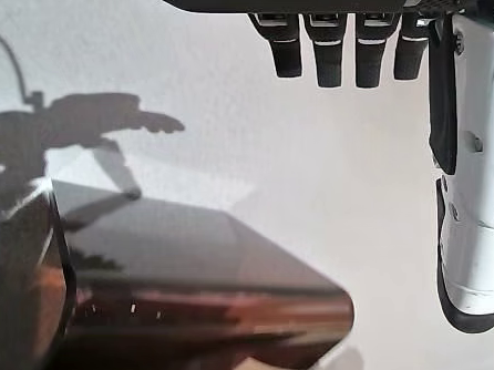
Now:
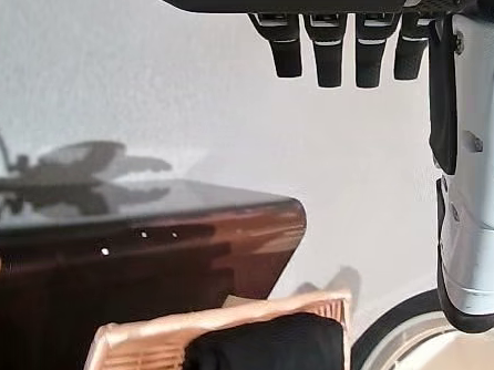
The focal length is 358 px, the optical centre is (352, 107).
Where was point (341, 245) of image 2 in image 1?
[361, 328]
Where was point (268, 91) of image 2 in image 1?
[332, 147]
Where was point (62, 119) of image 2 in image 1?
[147, 137]
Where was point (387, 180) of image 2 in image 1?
[421, 265]
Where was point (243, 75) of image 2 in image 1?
[314, 127]
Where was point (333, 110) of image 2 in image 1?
[387, 179]
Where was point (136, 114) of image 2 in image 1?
[211, 146]
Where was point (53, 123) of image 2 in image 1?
[139, 140]
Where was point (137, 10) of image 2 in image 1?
[241, 46]
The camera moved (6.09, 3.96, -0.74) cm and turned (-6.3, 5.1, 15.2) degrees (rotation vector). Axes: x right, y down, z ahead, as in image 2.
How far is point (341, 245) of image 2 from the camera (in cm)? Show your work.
In image 1: (361, 328)
Lens distortion: small
With the camera's turn undone = (361, 328) rotated by (6.3, -5.1, -15.2) degrees = (379, 271)
Shift in x = 379 − 341 = 38 px
Pixels from centre = 379 − 352 = 27 px
Depth = (focal length × move right − pixels from centre × move ahead) / shift = (358 × 6.09 − 27 × (-0.74)) / 38 = (2180.22 − (-19.98)) / 38 = 2200.2 / 38 = 57.9 cm
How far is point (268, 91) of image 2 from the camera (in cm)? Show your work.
In image 1: (332, 147)
Lens distortion: small
With the camera's turn undone = (332, 147) rotated by (6.3, -5.1, -15.2) degrees = (306, 116)
Shift in x = 306 − 268 = 38 px
Pixels from centre = 306 − 352 = -46 px
Depth = (focal length × move right − pixels from centre × move ahead) / shift = (358 × 6.09 − (-46) × (-0.74)) / 38 = (2180.22 − 34.04) / 38 = 2146.18 / 38 = 56.5 cm
